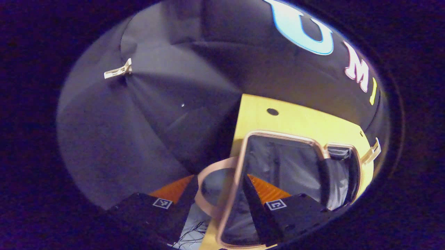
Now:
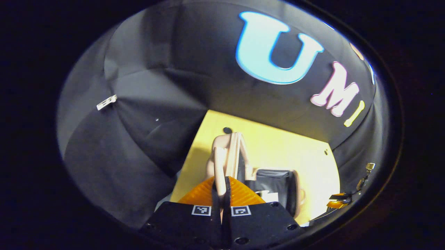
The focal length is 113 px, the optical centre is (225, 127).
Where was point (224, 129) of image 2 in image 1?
[268, 110]
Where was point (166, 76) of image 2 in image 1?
[193, 52]
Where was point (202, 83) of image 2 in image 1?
[238, 56]
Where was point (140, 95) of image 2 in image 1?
[161, 71]
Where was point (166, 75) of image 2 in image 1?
[193, 50]
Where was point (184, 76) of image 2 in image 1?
[215, 50]
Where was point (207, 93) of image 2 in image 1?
[242, 70]
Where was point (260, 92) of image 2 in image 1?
[302, 63]
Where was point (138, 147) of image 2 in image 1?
[155, 139]
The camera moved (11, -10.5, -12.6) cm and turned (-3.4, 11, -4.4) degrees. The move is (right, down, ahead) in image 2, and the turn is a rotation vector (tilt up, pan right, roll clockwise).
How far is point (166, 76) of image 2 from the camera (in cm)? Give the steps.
Match in image 1: (193, 52)
Lens distortion: too large to triangulate
Depth by eye ≈ 41.1 cm
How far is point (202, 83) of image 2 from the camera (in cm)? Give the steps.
Match in image 1: (238, 56)
Lens distortion: too large to triangulate
Depth by eye ≈ 46.3 cm
